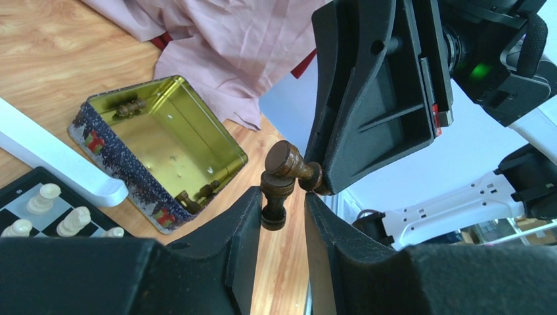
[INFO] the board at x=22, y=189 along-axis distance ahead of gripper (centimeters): 5.0
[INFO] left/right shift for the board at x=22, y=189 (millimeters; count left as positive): +226
